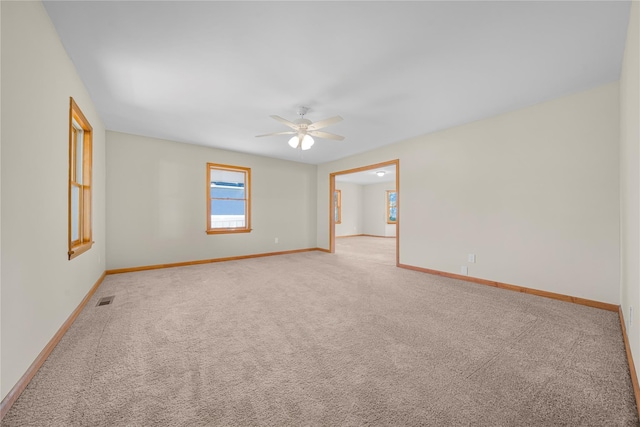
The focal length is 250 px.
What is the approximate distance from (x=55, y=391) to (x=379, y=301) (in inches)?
108

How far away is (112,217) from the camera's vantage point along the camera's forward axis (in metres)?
4.34

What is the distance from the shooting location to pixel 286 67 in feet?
8.04

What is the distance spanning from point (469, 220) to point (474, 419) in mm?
3210

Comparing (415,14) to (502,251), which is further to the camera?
(502,251)

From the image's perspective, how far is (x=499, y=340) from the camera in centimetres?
206

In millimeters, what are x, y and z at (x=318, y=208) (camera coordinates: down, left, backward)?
(-143, 43, -7145)

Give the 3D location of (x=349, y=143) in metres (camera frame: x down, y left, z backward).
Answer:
(-1.41, -0.60, -5.05)

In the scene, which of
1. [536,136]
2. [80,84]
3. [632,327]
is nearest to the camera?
[632,327]

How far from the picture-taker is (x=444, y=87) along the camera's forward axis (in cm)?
284

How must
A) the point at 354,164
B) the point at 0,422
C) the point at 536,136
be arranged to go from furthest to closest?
the point at 354,164 → the point at 536,136 → the point at 0,422

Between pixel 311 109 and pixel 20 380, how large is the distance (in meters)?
3.46

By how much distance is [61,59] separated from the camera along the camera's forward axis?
2.15 metres

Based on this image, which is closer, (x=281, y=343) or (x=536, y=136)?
(x=281, y=343)

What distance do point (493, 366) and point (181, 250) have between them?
5178 mm

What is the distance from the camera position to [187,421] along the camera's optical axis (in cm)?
124

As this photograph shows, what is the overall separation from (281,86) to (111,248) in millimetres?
4091

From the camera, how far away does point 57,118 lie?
210 cm

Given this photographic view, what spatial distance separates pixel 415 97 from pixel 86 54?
11.2 feet

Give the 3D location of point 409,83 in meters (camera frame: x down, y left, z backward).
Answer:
(-1.44, -0.99, -2.76)

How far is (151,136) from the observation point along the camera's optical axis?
15.3 ft

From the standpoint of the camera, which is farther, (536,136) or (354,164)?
(354,164)

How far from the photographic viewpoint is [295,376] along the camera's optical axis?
5.24ft
